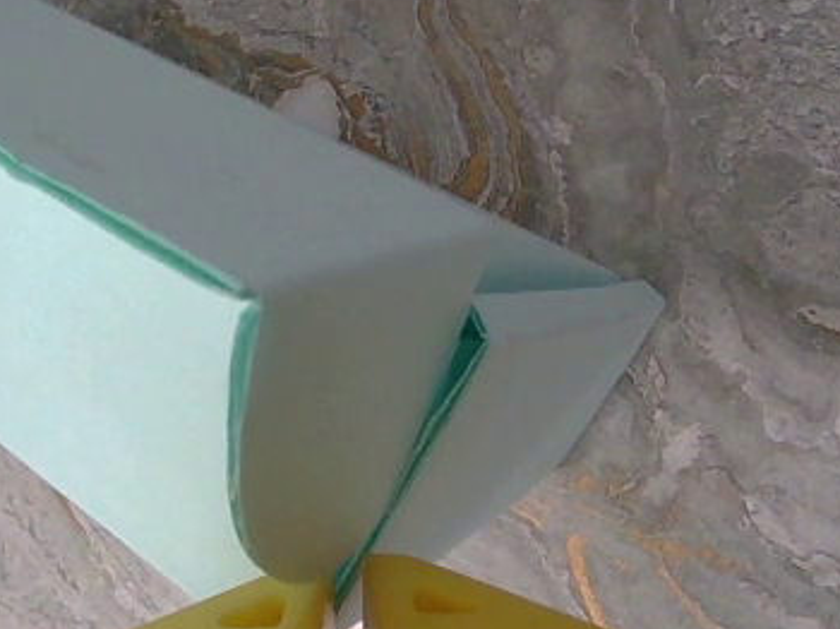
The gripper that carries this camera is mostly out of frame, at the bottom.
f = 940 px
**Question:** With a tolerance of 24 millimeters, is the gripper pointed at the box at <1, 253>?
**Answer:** No.

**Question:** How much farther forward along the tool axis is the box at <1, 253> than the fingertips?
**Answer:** 2.4 centimeters ahead.

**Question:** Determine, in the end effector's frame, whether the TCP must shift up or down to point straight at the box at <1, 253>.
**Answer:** Move the gripper up.

